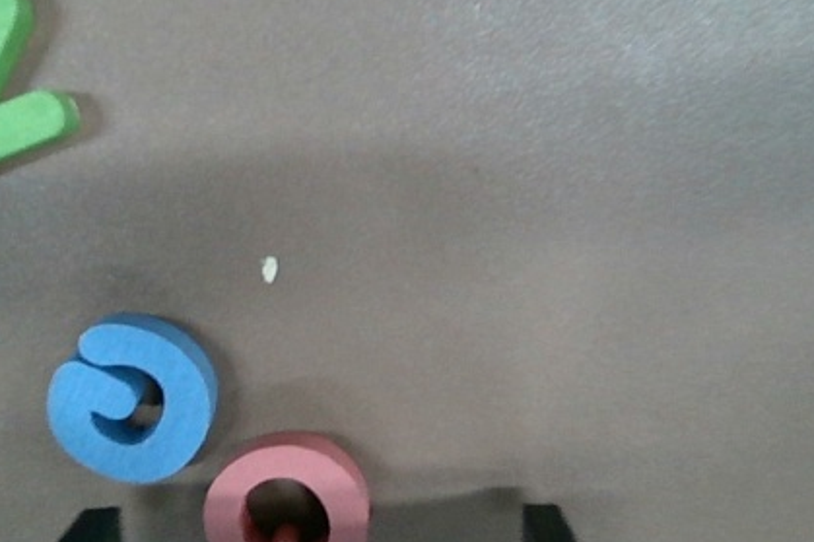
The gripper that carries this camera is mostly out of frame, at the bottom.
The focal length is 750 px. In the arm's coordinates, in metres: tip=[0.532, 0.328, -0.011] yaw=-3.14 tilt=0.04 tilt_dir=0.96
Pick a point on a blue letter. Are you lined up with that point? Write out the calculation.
Blue letter: pixel (129, 395)
Going straight down, the gripper lands at: (322, 525)
Error right in the picture ≈ -0.035 m
Error up in the picture ≈ 0.035 m
Picture right, in the arm's axes = (cos(yaw), sin(yaw)) = (cos(-3.14), sin(-3.14)) = (-1.000, -0.002)
Picture up, in the arm's axes = (-sin(yaw), cos(yaw)) = (0.002, -1.000)
Move = error right × picture right + error up × picture up = -0.035 × (-1.000, -0.002) + 0.035 × (0.002, -1.000) = (0.035, -0.035) m
New position = tip + move = (0.532, 0.328) + (0.035, -0.035) = (0.567, 0.293) m
Distance to move = √(0.035² + (-0.035)²) = 0.049 m
Lined up (within 0.02 m)? 0.049 ≥ 0.02, so no
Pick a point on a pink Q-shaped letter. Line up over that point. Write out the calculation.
Pink Q-shaped letter: pixel (282, 515)
Going straight down, the gripper lands at: (322, 525)
Error right in the picture ≈ -0.008 m
Error up in the picture ≈ 0.007 m
Picture right, in the arm's axes = (cos(yaw), sin(yaw)) = (cos(-3.14), sin(-3.14)) = (-1.000, -0.002)
Picture up, in the arm's axes = (-sin(yaw), cos(yaw)) = (0.002, -1.000)
Move = error right × picture right + error up × picture up = -0.008 × (-1.000, -0.002) + 0.007 × (0.002, -1.000) = (0.008, -0.007) m
New position = tip + move = (0.532, 0.328) + (0.008, -0.007) = (0.540, 0.321) m
Distance to move = √(0.008² + (-0.007)²) = 0.011 m
Lined up to begin with (within 0.02 m)? 0.011 < 0.02, so yes
